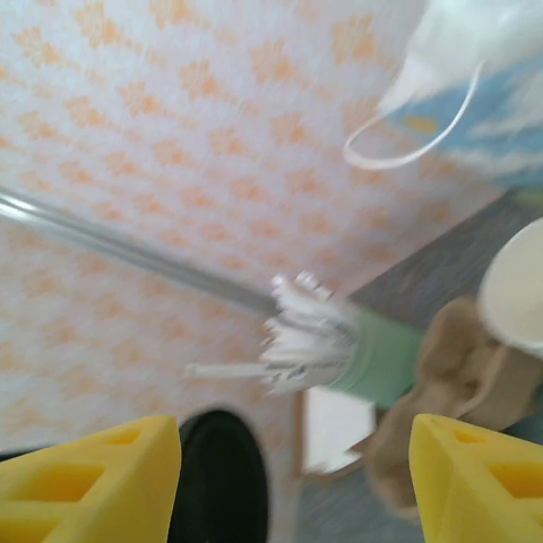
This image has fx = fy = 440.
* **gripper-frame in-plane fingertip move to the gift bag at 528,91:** Right by 0.132 metres / up by 0.054 metres
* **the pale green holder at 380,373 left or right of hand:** Right
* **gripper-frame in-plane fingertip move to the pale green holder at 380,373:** Right by 0.096 metres / down by 0.245 metres
